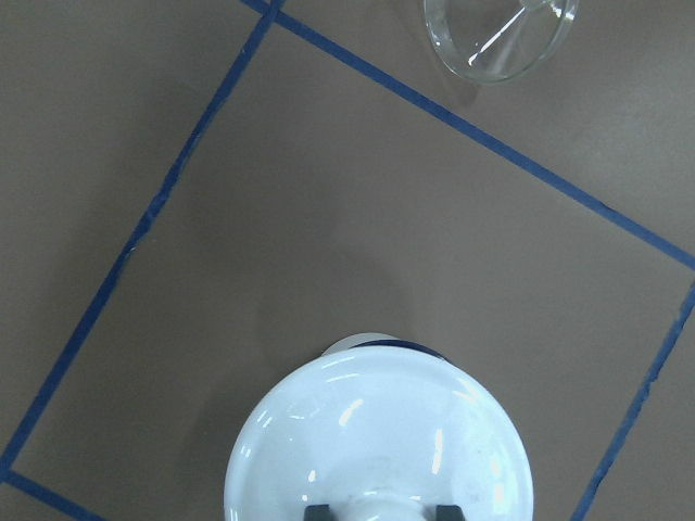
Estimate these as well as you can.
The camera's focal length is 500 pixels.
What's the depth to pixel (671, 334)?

The estimated depth of pixel (671, 334) from the camera is 15.7 inches.

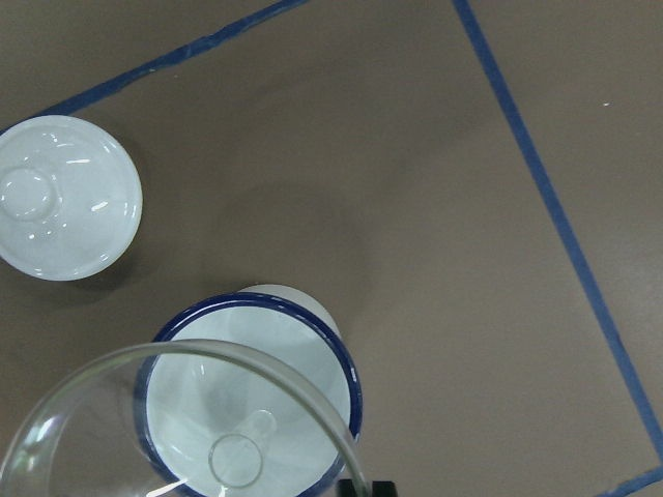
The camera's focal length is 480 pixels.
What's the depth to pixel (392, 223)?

The estimated depth of pixel (392, 223) from the camera is 12.8 inches.

